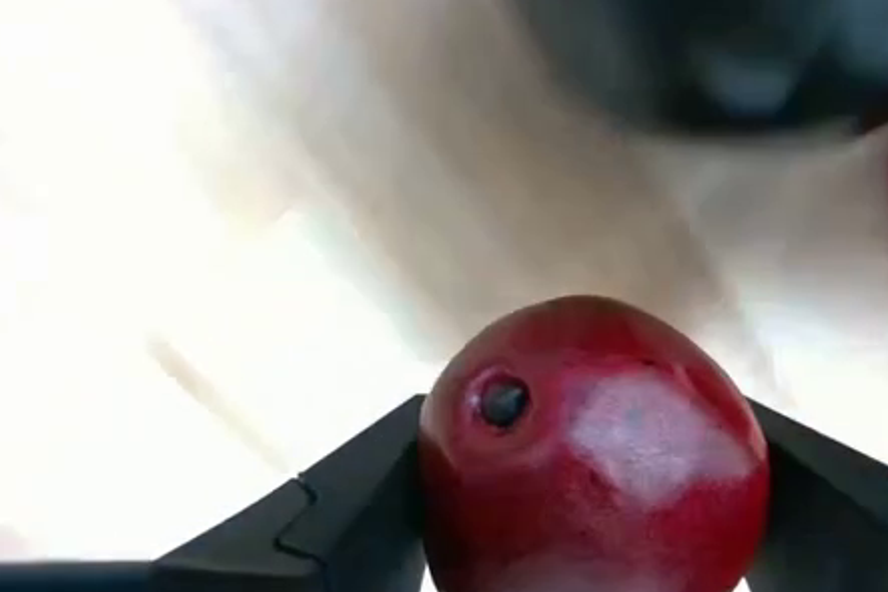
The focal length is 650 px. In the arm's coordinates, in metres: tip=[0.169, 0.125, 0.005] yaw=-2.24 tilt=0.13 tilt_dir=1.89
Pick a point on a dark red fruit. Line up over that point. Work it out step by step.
Dark red fruit: at (588, 484)
Where the gripper would land: (588, 427)
Offset right in the image ~ -0.002 m
Offset up in the image ~ 0.017 m (as if seen from straight overhead; perspective puts the point's pixel below the landing spot)
Image right, in the arm's axes = (cos(yaw), sin(yaw)) = (cos(-2.24), sin(-2.24)) = (-0.620, -0.784)
Image up, in the arm's axes = (-sin(yaw), cos(yaw)) = (0.784, -0.620)
Move = offset right * image right + offset up * image up = -0.002 * (-0.620, -0.784) + 0.017 * (0.784, -0.620) = (0.015, -0.009) m
Target = tip + move = (0.169, 0.125) + (0.015, -0.009) = (0.184, 0.116) m
Distance to move = sqrt(0.015**2 + (-0.009)**2) = 0.017 m
Lined up to begin with (within 0.02 m)? 0.017 < 0.02, so yes
